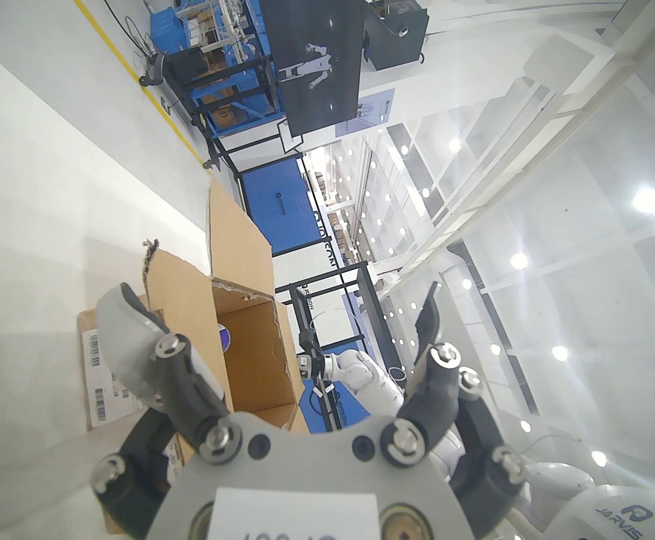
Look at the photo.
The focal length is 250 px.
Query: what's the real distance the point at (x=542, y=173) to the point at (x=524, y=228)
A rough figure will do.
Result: 1.0 m
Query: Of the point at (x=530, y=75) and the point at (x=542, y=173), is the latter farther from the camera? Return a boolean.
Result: True
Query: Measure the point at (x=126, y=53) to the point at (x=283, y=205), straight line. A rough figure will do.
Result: 2.2 m
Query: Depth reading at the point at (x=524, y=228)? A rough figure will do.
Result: 4.2 m
